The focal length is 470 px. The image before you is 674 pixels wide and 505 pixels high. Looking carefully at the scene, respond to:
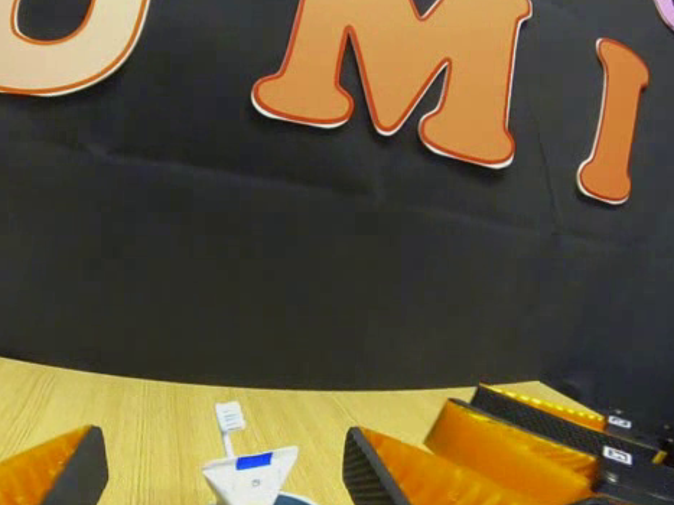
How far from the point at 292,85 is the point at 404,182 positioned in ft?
0.65

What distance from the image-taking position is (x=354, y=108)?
54.7cm

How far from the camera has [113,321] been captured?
20.55 inches

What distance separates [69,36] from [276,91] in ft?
0.85

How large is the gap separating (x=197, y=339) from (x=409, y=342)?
11.98 inches

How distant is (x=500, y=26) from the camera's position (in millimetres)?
582

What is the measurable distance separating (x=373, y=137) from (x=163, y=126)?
0.26 metres

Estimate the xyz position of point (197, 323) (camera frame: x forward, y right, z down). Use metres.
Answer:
(0.560, -0.174, 0.105)

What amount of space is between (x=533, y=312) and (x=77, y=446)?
2.525 ft

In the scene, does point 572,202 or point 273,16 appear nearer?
point 273,16

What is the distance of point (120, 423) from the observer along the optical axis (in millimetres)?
443

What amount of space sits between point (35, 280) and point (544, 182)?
0.75m

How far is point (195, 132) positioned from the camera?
49.8 centimetres

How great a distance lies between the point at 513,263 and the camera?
27.52 inches

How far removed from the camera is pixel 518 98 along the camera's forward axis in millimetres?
625

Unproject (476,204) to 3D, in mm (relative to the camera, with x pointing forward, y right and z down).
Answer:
(641, 204, -75)

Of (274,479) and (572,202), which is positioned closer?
(274,479)

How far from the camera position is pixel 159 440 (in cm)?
43.3

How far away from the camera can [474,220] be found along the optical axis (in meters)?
0.64

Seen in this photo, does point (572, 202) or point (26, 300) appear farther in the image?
point (572, 202)

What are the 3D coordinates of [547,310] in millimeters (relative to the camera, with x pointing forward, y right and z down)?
(769, 386, 118)

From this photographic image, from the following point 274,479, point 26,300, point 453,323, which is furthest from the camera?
point 453,323

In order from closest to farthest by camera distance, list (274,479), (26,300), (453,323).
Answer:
(274,479), (26,300), (453,323)
